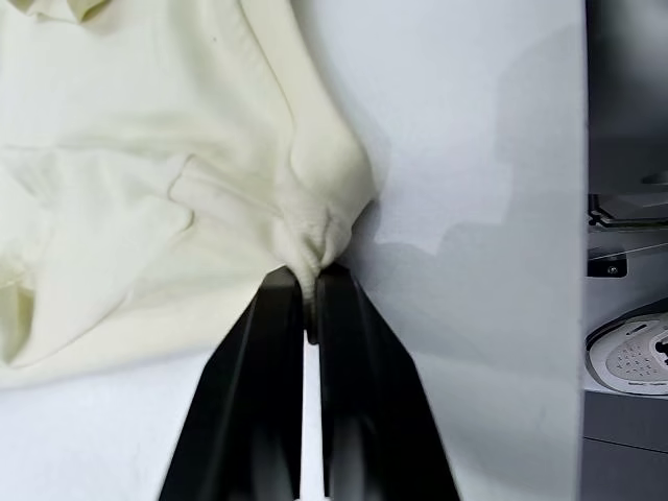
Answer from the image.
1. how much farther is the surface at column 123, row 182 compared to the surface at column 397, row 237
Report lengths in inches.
Approx. 1.7 in
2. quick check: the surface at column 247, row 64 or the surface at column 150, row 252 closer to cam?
The surface at column 247, row 64
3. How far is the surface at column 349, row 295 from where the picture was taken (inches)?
Approx. 2.8 in
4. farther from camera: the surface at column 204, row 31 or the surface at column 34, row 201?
The surface at column 34, row 201
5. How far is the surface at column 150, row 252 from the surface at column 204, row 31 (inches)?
Approx. 3.4 in
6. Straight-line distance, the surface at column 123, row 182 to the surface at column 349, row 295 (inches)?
Approx. 4.8 in
